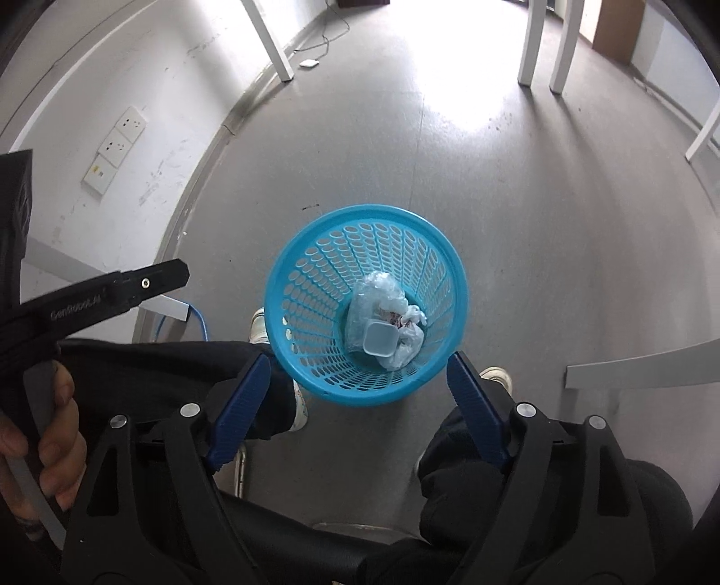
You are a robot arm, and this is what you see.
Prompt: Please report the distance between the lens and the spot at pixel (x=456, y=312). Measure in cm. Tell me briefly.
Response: Measured from the camera, the spot at pixel (x=456, y=312) is 32.9 centimetres away.

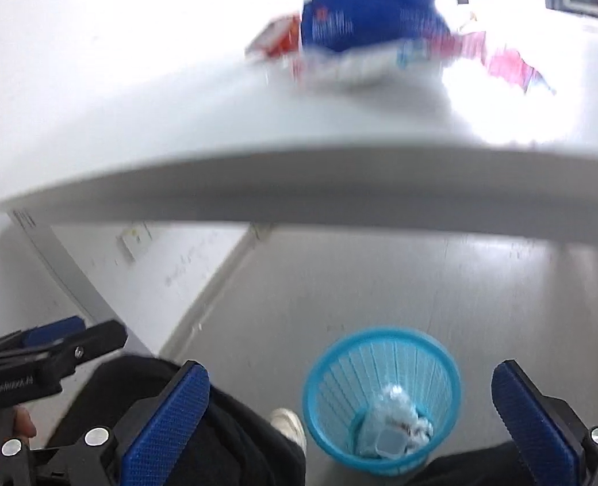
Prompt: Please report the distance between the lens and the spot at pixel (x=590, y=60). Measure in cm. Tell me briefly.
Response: Measured from the camera, the spot at pixel (x=590, y=60) is 21.1 centimetres away.

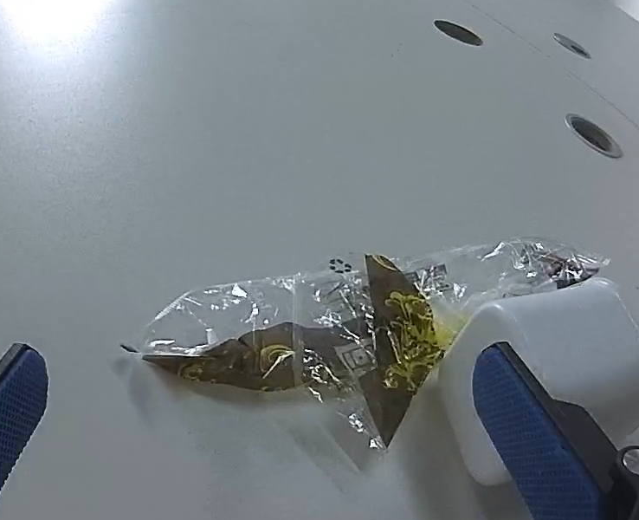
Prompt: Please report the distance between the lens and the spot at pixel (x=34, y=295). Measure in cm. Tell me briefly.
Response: Measured from the camera, the spot at pixel (x=34, y=295) is 17.7 centimetres away.

